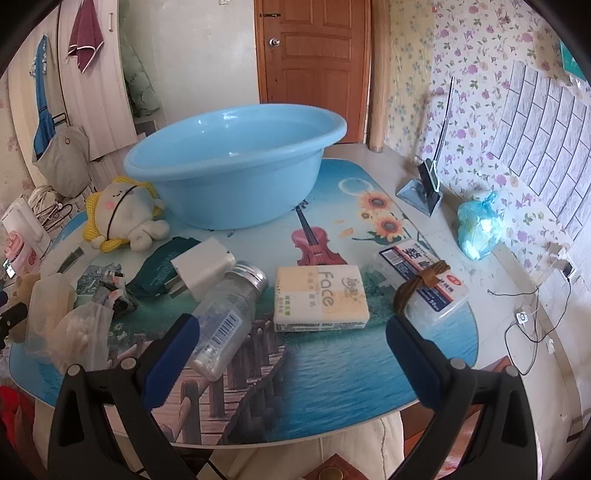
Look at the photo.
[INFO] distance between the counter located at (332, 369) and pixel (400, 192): 134.2 cm.
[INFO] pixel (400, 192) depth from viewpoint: 123.8 cm.
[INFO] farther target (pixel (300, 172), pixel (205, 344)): Pixel (300, 172).
